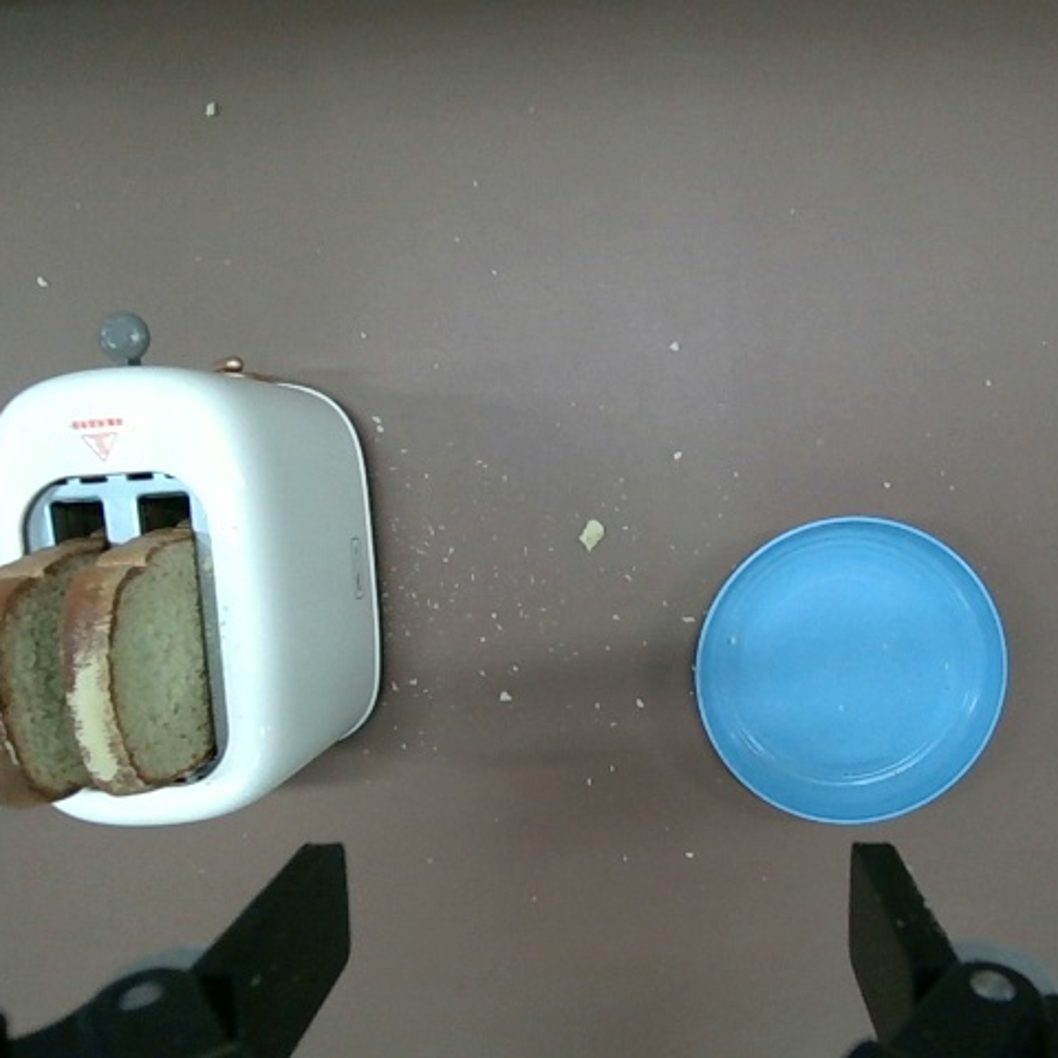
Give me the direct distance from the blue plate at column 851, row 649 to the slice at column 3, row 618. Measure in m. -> about 0.448 m
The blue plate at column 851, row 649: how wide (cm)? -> about 19.6 cm
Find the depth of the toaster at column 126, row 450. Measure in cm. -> about 39.3 cm
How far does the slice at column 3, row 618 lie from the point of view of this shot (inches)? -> about 13.2 in
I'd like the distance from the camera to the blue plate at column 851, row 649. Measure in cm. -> about 55.7 cm
